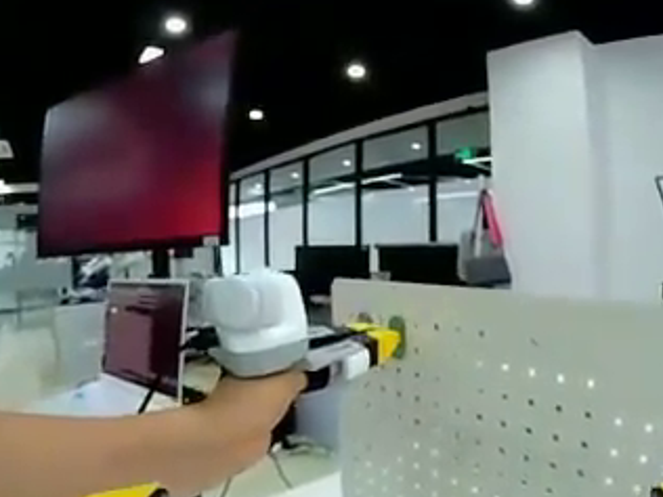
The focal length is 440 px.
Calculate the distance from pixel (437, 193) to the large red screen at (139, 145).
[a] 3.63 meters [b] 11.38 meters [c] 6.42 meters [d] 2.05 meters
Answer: a
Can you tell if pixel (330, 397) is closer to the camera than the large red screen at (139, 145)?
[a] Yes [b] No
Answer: b
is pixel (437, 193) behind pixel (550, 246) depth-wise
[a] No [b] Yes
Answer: b
